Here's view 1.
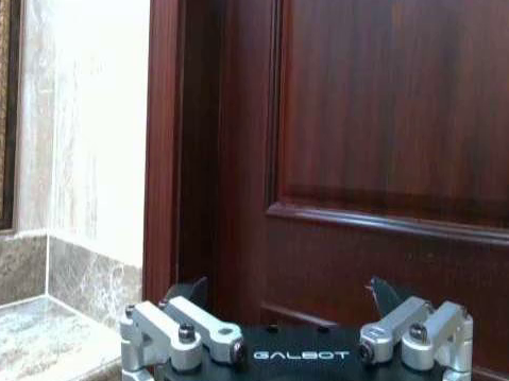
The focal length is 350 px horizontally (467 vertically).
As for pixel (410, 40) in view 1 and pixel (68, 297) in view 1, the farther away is pixel (68, 297) in view 1.
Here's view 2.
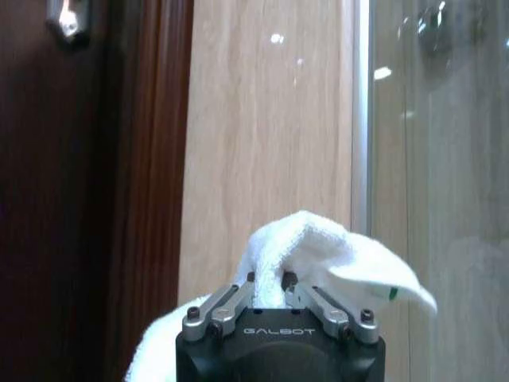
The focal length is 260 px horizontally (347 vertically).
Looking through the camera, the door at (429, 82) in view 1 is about 469 mm away.
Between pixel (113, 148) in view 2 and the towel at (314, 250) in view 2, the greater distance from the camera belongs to pixel (113, 148) in view 2.
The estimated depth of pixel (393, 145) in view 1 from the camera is 497 mm.
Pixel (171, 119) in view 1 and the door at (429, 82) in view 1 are 413 mm apart.
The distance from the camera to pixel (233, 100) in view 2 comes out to 405 mm.
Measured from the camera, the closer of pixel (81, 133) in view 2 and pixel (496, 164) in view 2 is pixel (81, 133) in view 2.
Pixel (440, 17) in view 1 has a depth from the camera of 460 mm.
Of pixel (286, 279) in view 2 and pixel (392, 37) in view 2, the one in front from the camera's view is pixel (286, 279) in view 2.
